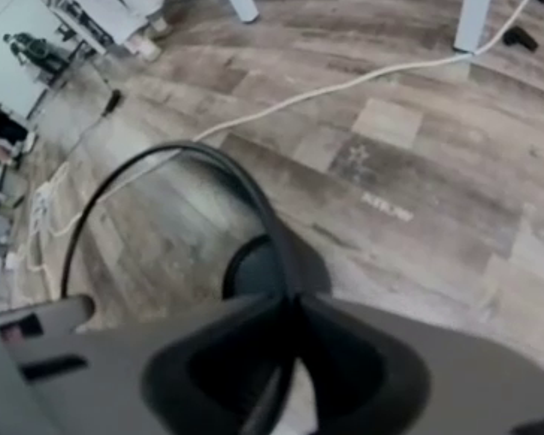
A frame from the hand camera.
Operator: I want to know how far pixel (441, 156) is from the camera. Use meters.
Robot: 0.317
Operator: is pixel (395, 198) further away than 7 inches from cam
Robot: Yes.
